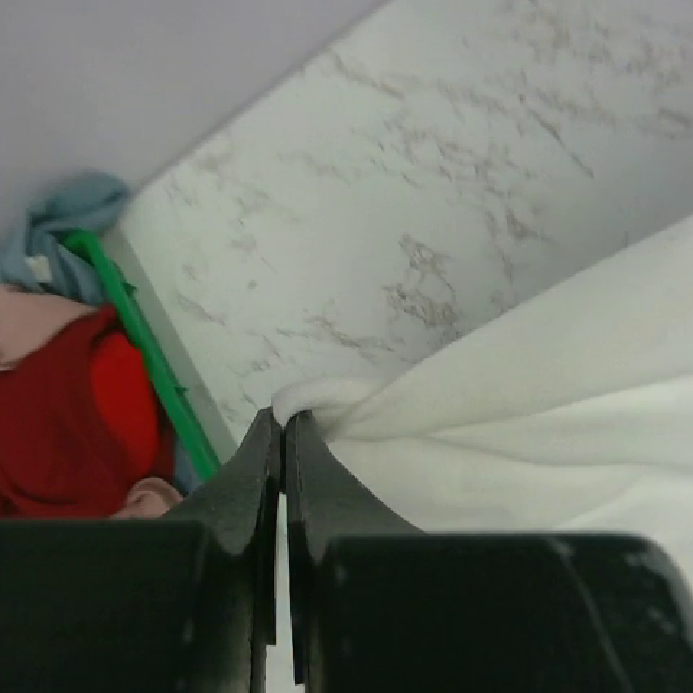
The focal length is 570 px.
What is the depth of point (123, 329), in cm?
51.3
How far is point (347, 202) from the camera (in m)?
0.54
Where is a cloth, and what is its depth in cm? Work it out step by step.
Position in the image: (33, 260)
Opposite edges: (45, 292), (72, 178)
Apparent span = sqrt((72 - 45)**2 + (292 - 178)**2) = 117 px
True span ~ 11.9 cm
Depth = focal length * true span / apparent span = 570 * 11.9 / 117 = 58.0 cm
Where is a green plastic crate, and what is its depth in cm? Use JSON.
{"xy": [83, 244], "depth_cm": 55.4}
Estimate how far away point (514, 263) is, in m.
0.47
